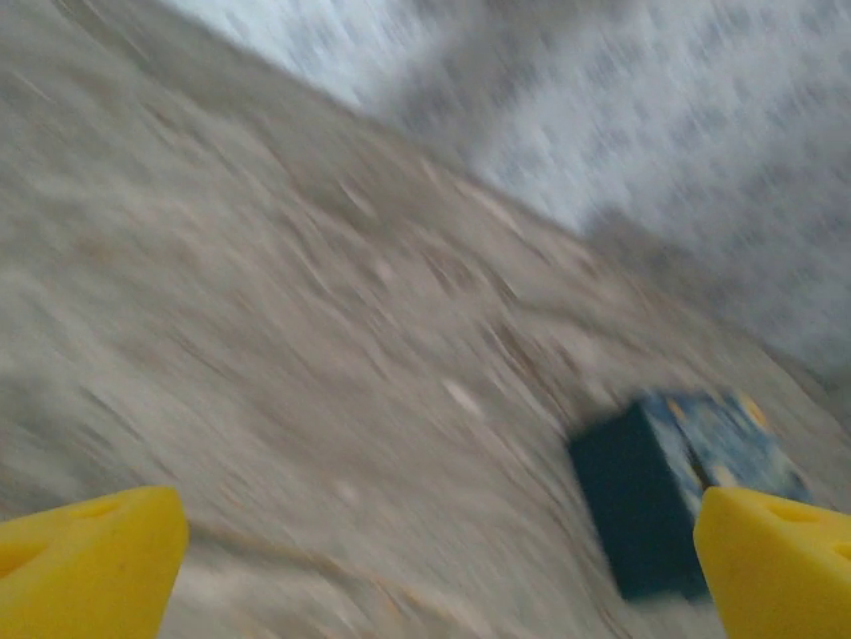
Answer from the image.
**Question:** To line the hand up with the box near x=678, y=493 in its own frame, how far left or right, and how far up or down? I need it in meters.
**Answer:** 0.148 meters right and 0.161 meters down

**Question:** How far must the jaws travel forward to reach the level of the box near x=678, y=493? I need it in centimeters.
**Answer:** 17.4 centimeters

